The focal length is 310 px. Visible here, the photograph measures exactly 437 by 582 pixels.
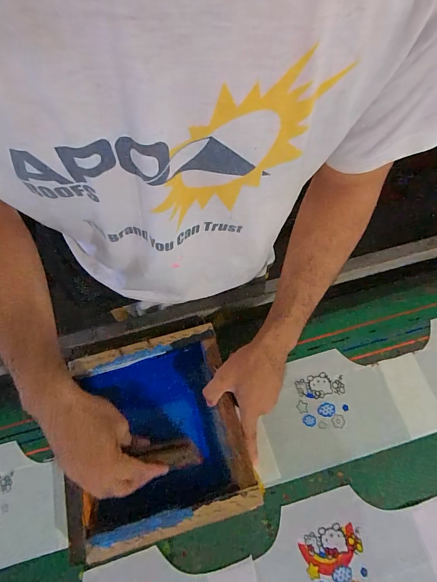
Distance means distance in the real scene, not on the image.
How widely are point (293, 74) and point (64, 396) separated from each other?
35.4 cm

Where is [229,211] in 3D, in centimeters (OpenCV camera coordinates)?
(1.1, -7.9, 31.1)

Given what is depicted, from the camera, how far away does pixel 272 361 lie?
42.7 centimetres

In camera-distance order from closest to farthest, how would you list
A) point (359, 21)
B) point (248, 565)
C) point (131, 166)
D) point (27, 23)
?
point (27, 23), point (359, 21), point (131, 166), point (248, 565)

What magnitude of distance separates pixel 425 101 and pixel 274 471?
1.514 feet

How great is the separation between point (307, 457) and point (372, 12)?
482 millimetres

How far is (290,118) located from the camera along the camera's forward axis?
222mm

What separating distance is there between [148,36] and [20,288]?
29.7 cm

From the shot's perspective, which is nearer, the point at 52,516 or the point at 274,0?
the point at 274,0

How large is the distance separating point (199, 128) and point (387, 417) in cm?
46.3

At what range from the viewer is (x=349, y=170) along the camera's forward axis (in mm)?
337

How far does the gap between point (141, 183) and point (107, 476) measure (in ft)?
1.021

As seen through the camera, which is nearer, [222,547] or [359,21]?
[359,21]

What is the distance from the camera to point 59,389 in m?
0.334

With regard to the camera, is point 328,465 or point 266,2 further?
point 328,465

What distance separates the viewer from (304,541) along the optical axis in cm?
40.9

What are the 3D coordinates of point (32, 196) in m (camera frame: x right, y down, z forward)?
(-0.170, -0.086, 0.287)

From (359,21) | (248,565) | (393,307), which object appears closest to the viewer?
(359,21)

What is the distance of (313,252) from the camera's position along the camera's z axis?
1.339 feet

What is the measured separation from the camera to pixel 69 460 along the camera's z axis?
33.2 cm

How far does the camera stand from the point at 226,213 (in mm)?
315

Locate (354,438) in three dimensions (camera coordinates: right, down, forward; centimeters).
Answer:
(19.6, 21.2, 45.1)

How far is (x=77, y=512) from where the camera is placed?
1.315 feet
